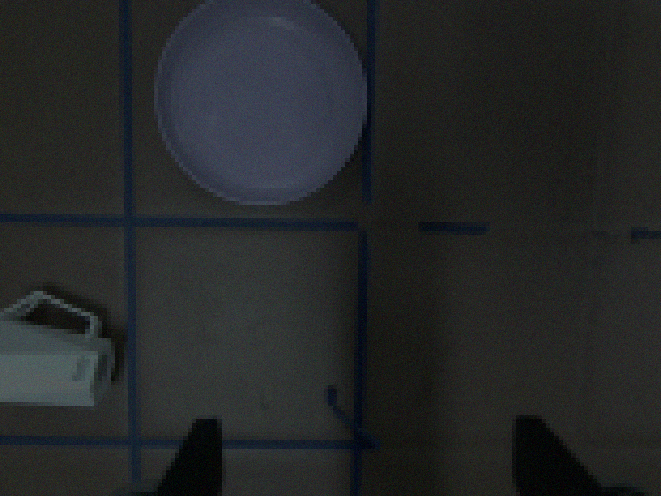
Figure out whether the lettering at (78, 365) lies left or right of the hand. left
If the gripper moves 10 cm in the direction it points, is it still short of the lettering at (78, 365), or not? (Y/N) Y.
